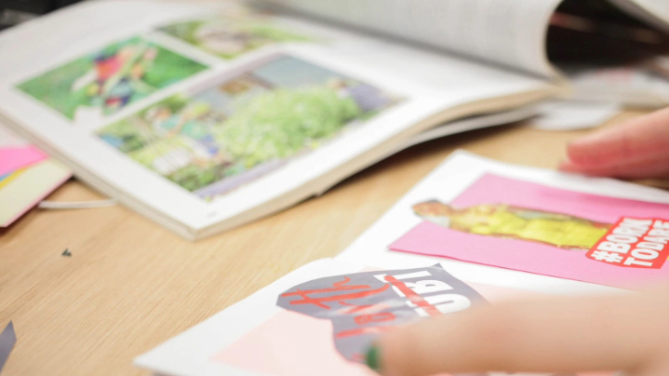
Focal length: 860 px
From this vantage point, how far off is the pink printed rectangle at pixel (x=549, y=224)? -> 29.1 cm.
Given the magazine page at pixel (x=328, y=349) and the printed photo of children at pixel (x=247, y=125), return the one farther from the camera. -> The printed photo of children.
